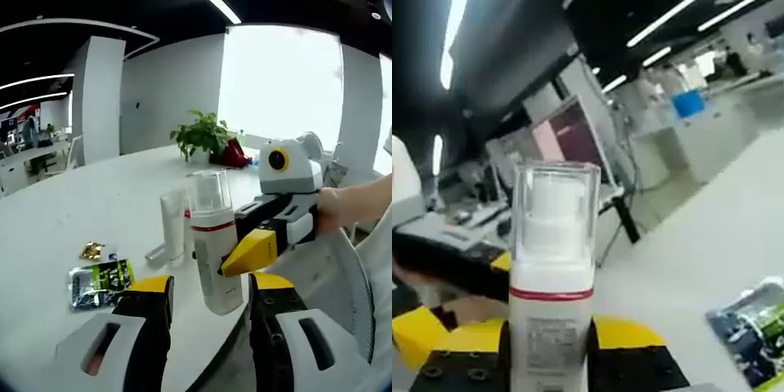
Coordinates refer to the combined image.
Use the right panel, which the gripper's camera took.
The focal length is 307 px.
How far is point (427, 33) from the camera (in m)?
2.525
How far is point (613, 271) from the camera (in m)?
0.624
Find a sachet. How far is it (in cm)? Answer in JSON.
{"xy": [774, 333], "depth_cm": 23.8}
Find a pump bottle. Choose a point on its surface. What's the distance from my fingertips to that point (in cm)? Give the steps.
Where the fingertips would meet: pixel (575, 311), depth ≈ 12.8 cm
Pump bottle: pixel (552, 300), depth ≈ 9.4 cm
Ahead = object depth - fingertip depth = 9.4 - 12.8 = -3.4 cm
Right of the fingertips ≈ -1.0 cm
Down from the fingertips ≈ -1.9 cm
Total distance = √(ahead² + right² + down²) = √((-3.4)² + (-1.0)² + (-1.9)²) = 4.0 cm
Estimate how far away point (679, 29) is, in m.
4.179
